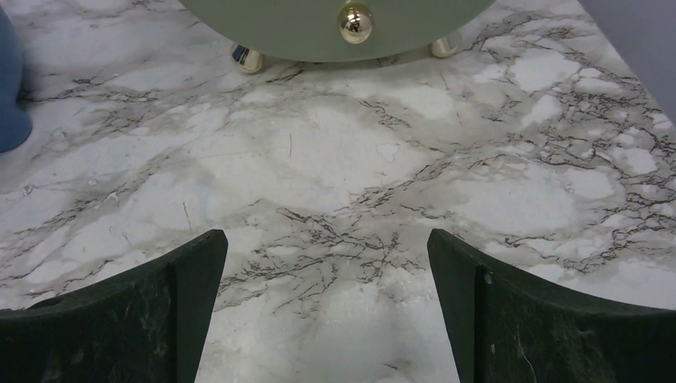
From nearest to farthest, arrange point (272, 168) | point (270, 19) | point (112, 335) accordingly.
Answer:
point (112, 335)
point (270, 19)
point (272, 168)

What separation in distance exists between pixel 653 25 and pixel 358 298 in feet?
1.111

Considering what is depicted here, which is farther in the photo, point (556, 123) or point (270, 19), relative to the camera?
point (556, 123)

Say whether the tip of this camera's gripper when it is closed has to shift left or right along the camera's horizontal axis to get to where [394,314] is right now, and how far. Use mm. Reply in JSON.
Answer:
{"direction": "right", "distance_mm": 38}

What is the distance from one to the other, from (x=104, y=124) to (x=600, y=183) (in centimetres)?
35.6

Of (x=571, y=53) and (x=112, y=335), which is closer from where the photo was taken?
(x=112, y=335)

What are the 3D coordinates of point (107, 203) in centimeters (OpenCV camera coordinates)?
(-15.3, 0.7, 22.5)

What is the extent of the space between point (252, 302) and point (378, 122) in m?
0.150

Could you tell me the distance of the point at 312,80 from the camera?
0.269 meters

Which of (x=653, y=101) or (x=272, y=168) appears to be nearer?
(x=272, y=168)

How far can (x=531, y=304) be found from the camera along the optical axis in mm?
72

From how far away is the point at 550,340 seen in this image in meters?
0.065

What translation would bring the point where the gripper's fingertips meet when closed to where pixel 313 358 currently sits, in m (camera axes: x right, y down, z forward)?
(-0.008, 0.072, 0.040)

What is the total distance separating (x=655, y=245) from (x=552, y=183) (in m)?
0.071

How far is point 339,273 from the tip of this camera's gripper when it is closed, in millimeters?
67

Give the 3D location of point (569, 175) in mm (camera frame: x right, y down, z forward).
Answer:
(159, -12, 238)

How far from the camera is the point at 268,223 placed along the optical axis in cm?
22.1

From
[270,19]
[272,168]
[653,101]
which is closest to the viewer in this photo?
[270,19]

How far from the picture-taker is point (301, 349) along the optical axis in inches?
7.53

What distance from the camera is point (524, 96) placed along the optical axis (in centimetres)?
26.6

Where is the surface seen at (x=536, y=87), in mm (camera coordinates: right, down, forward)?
(155, -84, 270)

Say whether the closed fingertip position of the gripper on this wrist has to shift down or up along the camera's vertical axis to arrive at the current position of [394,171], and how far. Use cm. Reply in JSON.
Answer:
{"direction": "up", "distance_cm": 3.3}

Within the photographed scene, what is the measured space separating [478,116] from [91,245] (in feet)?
0.911

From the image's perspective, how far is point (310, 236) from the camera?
218 mm

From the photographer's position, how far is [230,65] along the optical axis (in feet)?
0.901

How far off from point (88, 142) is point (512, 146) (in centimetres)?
30.4

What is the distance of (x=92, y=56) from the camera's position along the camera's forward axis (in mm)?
277
